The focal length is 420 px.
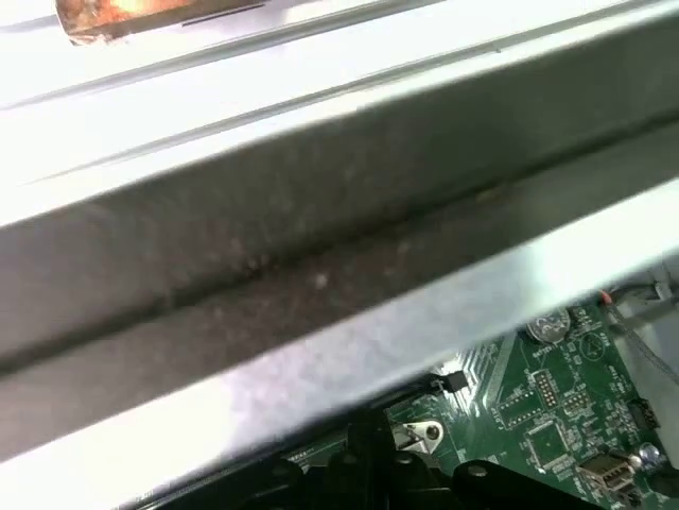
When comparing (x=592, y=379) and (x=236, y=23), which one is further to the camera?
(x=236, y=23)

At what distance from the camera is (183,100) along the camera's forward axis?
20.6 cm

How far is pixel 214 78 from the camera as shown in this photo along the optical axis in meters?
0.210

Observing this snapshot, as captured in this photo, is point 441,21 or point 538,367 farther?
point 441,21

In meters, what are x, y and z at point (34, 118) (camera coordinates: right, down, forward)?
(-0.144, -0.067, 0.195)

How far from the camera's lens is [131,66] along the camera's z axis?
20.4 cm

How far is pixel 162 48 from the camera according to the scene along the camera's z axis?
8.17 inches

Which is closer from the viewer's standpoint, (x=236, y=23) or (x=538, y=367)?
(x=538, y=367)

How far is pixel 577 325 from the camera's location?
19.0 centimetres

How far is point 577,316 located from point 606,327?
1.5 centimetres

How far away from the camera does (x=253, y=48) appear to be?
21.5cm

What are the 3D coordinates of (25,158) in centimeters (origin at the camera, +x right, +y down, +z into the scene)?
(-14.5, -4.7, 19.1)

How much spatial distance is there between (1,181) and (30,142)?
21 millimetres

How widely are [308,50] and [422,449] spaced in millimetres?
199

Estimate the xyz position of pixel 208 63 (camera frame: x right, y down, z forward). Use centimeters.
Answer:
(-6.6, -9.9, 21.0)

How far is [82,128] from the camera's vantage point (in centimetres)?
19.7

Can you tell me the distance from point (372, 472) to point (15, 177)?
0.658 ft

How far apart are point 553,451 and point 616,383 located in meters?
0.044

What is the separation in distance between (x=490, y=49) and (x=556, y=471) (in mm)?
214

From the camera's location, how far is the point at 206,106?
0.207 meters

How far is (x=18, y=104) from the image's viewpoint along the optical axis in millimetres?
195
